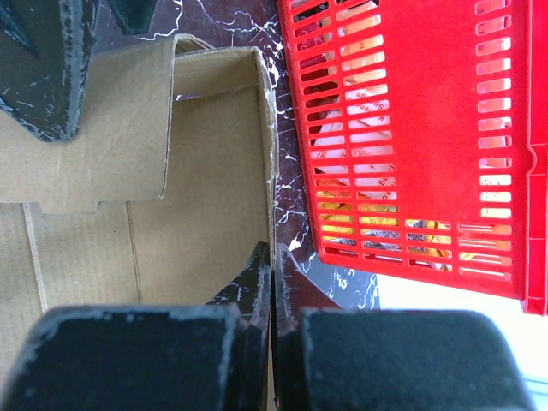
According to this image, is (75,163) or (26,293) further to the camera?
(26,293)

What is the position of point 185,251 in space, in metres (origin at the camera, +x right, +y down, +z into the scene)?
(-0.049, 0.022, 0.178)

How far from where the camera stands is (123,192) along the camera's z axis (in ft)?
0.36

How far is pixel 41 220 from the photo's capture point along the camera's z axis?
0.15 m

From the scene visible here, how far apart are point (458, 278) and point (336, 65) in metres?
0.25

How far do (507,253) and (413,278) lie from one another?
0.09 metres

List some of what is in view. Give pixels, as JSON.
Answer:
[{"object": "upright wall", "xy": [271, 154]}]

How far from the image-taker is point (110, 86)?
110 millimetres

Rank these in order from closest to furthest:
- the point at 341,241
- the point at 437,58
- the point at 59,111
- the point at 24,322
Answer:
1. the point at 59,111
2. the point at 24,322
3. the point at 437,58
4. the point at 341,241

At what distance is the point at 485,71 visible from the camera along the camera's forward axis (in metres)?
0.27

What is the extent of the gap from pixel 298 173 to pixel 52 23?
0.34 metres

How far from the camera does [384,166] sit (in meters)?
0.35

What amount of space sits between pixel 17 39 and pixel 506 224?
347 millimetres

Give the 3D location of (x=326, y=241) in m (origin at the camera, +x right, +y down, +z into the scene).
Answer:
(0.060, 0.040, 0.412)

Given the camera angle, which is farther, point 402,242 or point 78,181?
point 402,242

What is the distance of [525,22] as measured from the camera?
0.25m

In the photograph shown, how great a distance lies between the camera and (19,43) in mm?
80

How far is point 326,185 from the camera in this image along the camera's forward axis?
40.8 centimetres
